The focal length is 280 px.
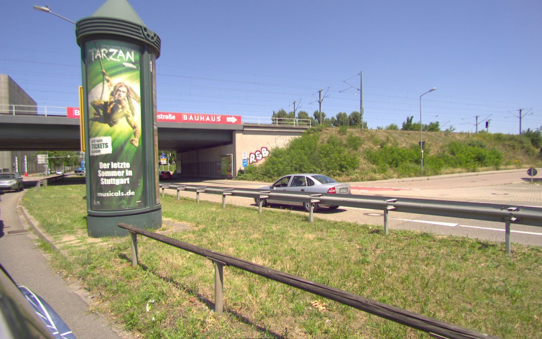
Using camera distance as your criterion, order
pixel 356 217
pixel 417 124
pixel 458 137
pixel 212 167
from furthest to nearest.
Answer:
pixel 417 124 > pixel 458 137 > pixel 212 167 > pixel 356 217

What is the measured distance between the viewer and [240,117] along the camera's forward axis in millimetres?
34957

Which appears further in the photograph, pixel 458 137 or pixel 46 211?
pixel 458 137

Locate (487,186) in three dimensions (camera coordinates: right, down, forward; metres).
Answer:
(16.17, 1.26, 20.67)

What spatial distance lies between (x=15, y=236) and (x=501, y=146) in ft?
209

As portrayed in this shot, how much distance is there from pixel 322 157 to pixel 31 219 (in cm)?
2555

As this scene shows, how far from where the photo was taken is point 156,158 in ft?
21.3

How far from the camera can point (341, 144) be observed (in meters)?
34.2

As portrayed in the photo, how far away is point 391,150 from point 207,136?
74.9 ft

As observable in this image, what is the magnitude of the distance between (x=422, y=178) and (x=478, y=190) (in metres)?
10.8

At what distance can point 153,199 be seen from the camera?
249 inches

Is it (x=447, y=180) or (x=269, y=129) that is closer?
(x=447, y=180)

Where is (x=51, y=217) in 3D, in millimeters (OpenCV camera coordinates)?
(-6166, 1369, 8076)

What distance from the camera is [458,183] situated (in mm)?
23431

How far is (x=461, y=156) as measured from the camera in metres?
38.1

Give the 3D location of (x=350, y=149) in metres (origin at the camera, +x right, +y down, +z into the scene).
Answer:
(9.79, -2.10, 32.80)

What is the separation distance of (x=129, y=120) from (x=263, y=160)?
100ft

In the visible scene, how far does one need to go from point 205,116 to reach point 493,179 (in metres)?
29.8

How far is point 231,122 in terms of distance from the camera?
113 feet

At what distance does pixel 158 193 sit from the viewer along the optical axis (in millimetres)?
6524

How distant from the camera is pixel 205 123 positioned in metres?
33.2

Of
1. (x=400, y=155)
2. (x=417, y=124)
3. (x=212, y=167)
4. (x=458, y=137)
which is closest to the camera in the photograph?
(x=400, y=155)
